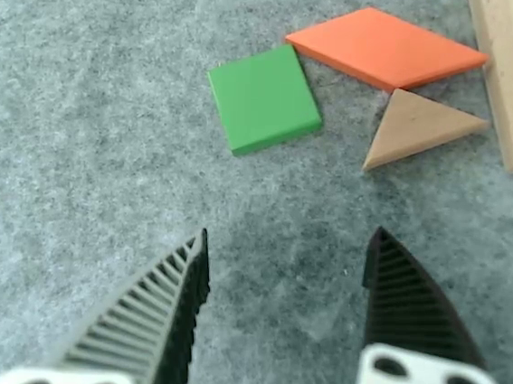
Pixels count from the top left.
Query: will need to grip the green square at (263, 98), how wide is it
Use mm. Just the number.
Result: 33
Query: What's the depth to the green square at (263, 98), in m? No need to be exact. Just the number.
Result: 0.14
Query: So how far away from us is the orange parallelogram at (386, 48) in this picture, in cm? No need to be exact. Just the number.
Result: 15
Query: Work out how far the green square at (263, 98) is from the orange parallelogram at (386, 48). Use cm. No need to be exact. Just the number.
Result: 5
